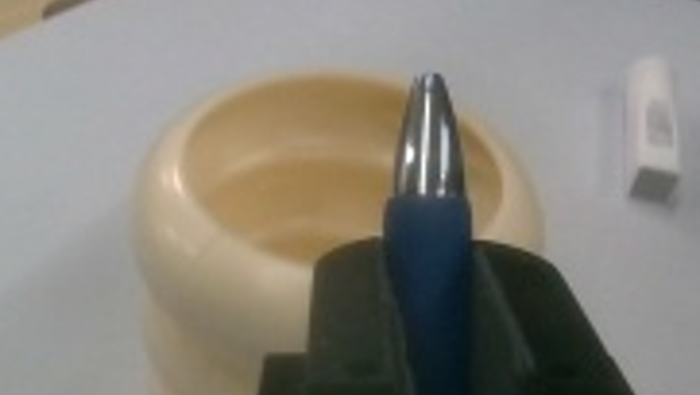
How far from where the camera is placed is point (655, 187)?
0.363 metres

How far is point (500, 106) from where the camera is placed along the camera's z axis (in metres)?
0.416

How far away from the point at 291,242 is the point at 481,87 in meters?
0.198

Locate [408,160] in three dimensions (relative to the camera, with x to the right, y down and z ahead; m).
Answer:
(0.006, -0.004, 0.092)

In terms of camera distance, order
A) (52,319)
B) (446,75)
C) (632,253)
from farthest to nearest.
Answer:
(446,75) → (632,253) → (52,319)

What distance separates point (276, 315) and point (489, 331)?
9.4 centimetres

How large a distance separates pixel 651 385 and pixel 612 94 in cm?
19.1

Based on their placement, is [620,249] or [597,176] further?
[597,176]

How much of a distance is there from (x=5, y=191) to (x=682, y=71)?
1.147 ft

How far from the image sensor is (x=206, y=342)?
184 millimetres

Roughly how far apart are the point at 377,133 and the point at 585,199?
0.495 ft

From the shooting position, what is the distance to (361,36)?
0.452 metres

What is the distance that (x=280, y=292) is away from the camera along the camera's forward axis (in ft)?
0.572

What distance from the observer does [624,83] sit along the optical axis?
447mm

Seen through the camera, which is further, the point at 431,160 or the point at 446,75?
the point at 446,75

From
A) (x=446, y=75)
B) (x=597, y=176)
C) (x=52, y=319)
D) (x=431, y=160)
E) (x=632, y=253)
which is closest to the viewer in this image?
(x=431, y=160)

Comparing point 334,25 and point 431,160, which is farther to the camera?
point 334,25

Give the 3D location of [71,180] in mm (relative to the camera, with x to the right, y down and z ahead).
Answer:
(-112, -7, 339)

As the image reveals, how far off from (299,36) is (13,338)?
0.230 meters

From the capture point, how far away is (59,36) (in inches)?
16.58

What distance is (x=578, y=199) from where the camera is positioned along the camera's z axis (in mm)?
365

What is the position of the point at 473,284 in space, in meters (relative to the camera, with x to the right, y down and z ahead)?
(0.014, 0.010, 0.092)

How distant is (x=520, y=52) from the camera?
45.9 cm
